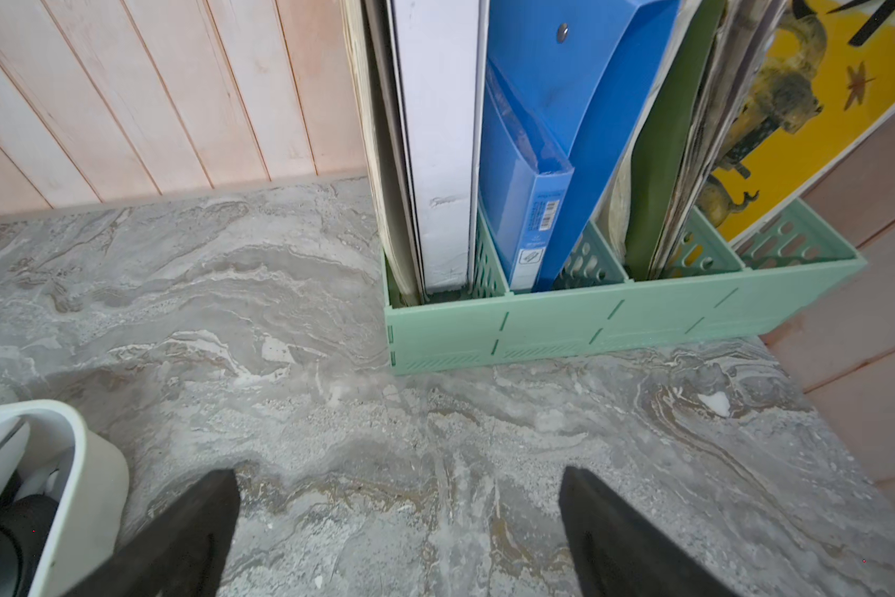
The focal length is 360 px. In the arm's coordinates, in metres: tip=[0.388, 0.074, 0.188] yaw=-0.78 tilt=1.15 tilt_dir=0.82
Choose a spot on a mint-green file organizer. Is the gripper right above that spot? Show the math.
Mint-green file organizer: pixel (723, 292)
Going straight down, the gripper lands at: (420, 551)
Gap right in the image ~ 0.218 m
Gap up in the image ~ 0.134 m
Image right, in the arm's axes = (cos(yaw), sin(yaw)) = (cos(-0.78), sin(-0.78)) = (0.711, -0.703)
Image up, in the arm's axes = (-sin(yaw), cos(yaw)) = (0.703, 0.711)
Move = gap right * image right + gap up * image up = 0.218 * (0.711, -0.703) + 0.134 * (0.703, 0.711) = (0.249, -0.058) m
New position = tip + move = (0.388, 0.074) + (0.249, -0.058) = (0.637, 0.016) m
Length of the move = sqrt(0.249**2 + (-0.058)**2) = 0.256 m
Lined up (within 0.02 m)? 0.256 >= 0.02, so no
